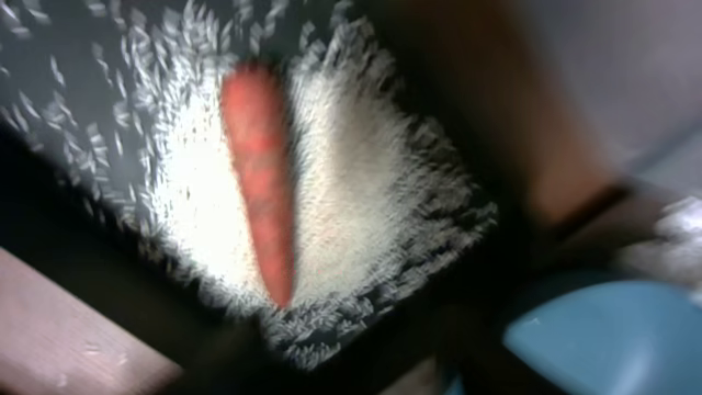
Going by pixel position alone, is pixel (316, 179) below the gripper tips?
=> No
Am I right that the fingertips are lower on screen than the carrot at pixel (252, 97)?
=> Yes
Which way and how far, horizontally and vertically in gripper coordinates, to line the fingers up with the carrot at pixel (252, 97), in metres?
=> Left: 0.044 m / up: 0.043 m
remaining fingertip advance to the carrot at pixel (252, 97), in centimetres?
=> 9.1 cm
